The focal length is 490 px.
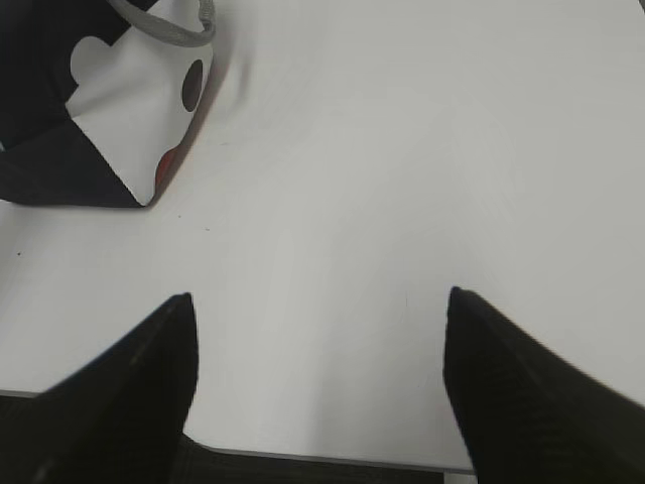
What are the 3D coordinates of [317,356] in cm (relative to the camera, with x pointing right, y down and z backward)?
(-0.5, 9.4, -34.9)

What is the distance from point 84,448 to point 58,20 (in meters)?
0.380

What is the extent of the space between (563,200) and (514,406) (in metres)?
0.368

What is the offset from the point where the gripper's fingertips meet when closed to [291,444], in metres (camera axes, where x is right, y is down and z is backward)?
(-0.020, 0.115, -0.196)

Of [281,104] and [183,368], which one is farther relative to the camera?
[281,104]

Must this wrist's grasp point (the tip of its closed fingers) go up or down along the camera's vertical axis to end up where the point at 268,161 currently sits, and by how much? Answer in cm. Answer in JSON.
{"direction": "up", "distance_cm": 8.2}

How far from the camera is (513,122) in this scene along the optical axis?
461mm

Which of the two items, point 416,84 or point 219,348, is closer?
point 219,348

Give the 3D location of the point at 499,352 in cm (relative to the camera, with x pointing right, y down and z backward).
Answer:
(3.2, 2.3, -9.0)

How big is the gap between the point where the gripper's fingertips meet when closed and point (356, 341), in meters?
0.241

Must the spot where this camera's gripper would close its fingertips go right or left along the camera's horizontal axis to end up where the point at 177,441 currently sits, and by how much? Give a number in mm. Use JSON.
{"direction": "left", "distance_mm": 30}

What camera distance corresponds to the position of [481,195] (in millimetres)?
417

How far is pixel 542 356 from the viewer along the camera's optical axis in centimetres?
8.9

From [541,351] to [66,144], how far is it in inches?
15.74

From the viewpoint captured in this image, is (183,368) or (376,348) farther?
(376,348)

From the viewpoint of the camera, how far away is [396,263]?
387mm

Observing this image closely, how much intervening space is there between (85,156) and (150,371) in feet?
1.183

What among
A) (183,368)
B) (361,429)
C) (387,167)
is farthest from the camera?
(387,167)

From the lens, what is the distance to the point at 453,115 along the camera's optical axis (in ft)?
1.548

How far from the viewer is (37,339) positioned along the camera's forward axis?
0.364m

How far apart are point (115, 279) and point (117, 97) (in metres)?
0.146

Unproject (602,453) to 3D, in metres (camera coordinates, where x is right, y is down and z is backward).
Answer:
(0.034, 0.028, -0.060)

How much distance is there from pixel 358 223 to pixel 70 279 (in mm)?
233

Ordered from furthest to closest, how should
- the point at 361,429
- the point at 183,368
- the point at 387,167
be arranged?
the point at 387,167
the point at 361,429
the point at 183,368

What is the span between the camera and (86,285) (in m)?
0.388

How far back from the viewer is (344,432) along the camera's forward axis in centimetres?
32.0

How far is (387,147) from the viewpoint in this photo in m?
0.455
